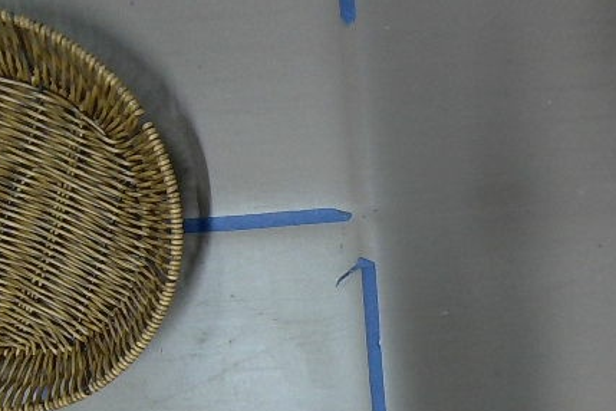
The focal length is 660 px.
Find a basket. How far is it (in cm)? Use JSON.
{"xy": [58, 204], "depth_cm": 43.2}
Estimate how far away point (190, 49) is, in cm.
42.2
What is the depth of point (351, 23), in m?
0.422
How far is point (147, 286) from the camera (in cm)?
43.2
